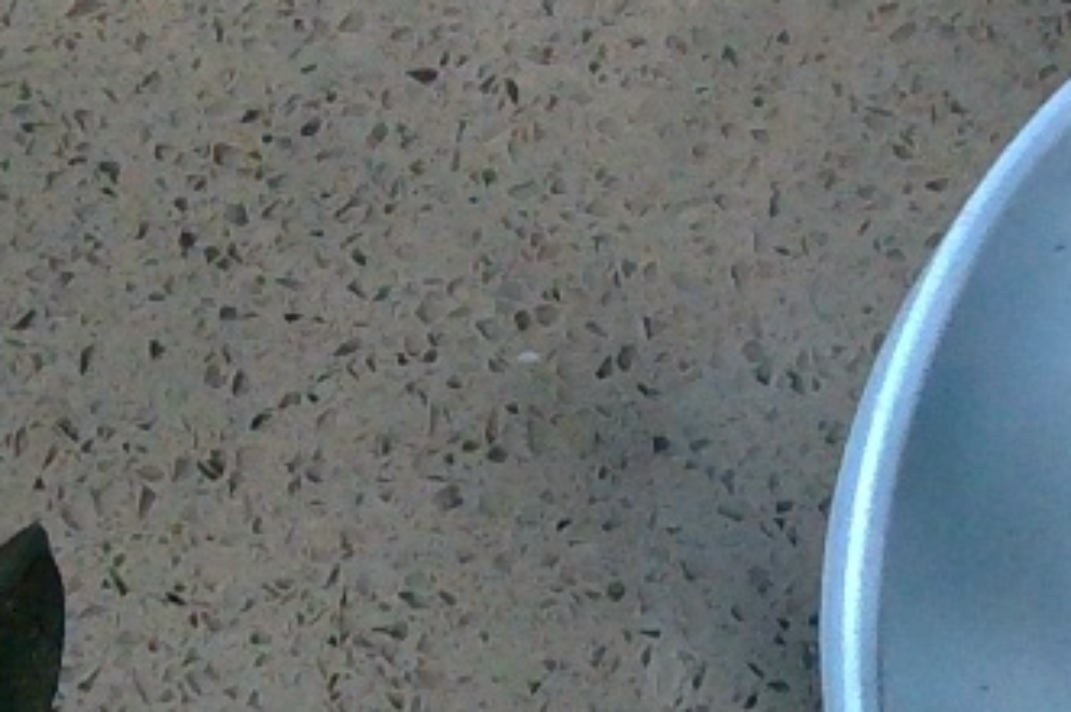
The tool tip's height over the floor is 6 cm.
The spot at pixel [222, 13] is 0 cm above the floor.
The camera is 16 cm above the floor.
